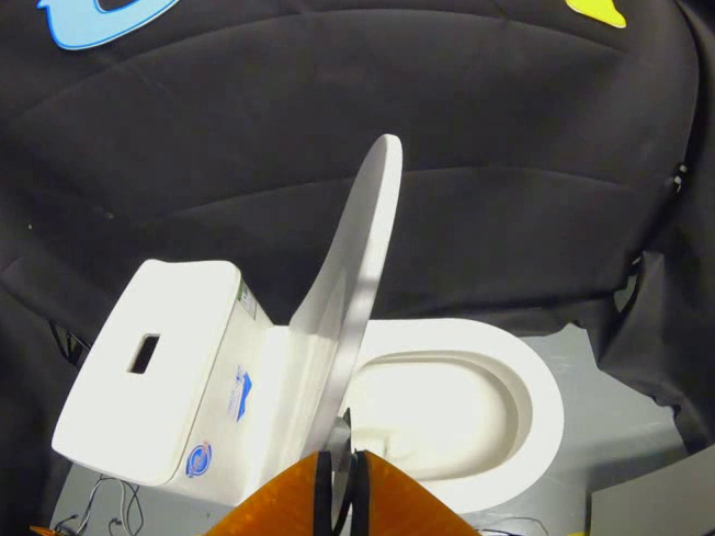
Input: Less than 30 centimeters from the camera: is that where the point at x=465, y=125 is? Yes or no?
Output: No
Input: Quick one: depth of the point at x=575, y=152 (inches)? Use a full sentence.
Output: The depth of the point at x=575, y=152 is 25 inches.
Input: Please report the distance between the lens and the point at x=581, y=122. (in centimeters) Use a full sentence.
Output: Looking through the camera, the point at x=581, y=122 is about 57 centimeters away.
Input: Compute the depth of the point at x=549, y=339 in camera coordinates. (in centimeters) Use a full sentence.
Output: The depth of the point at x=549, y=339 is 109 centimeters.
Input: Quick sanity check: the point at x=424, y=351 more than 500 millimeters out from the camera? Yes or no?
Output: Yes
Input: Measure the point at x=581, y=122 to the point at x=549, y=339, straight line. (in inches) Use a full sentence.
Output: The distance from the point at x=581, y=122 to the point at x=549, y=339 is 33 inches.
